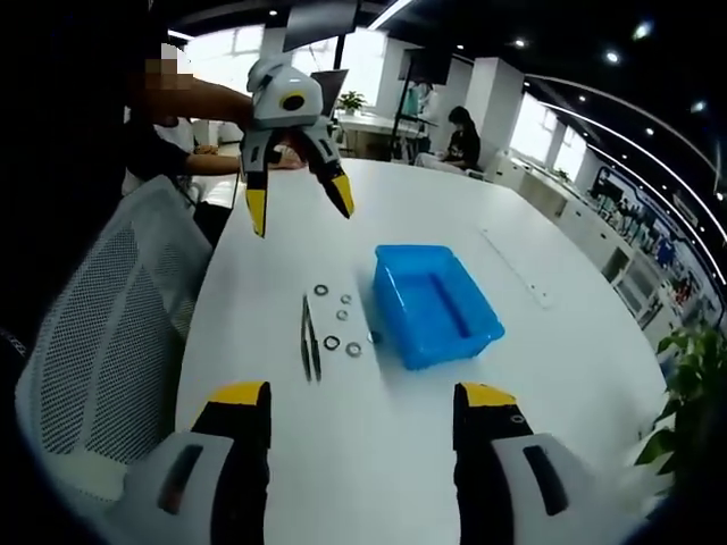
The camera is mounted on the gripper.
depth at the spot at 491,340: 23.5 centimeters
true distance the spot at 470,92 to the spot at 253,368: 497.2 centimeters
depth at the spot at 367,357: 25.7 centimeters
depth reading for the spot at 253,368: 21.9 centimeters
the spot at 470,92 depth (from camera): 313.0 centimeters
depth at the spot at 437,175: 86.1 centimeters
